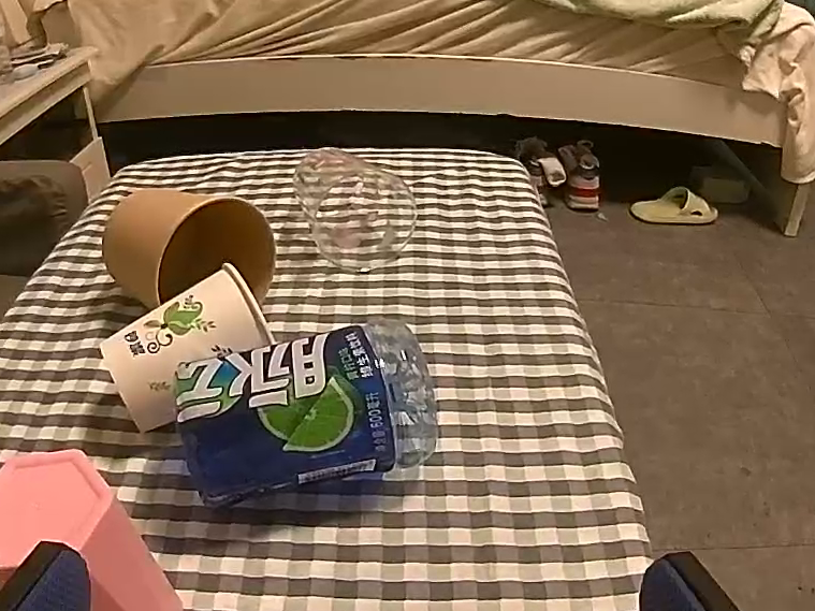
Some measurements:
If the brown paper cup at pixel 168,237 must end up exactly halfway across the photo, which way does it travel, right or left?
right
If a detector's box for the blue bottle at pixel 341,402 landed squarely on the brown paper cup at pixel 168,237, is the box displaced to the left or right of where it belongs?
left
